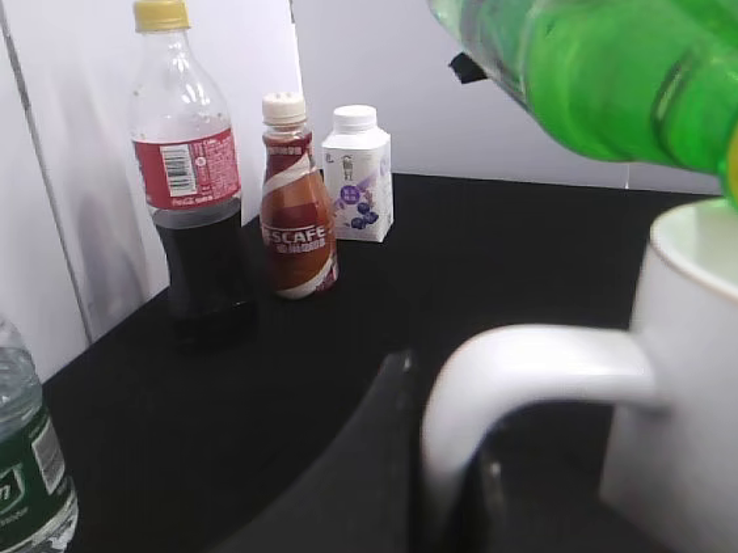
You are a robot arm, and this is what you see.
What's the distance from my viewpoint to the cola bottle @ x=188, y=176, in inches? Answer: ~16.7 inches
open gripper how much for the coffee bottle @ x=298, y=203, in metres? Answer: ~0.052 metres
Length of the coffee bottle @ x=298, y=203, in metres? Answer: ~0.166 metres
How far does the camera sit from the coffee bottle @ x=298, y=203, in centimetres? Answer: ~51.7 centimetres
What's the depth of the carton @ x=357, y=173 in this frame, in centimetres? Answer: ~62.6 centimetres
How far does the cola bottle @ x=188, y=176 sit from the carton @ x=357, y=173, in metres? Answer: ~0.221 metres
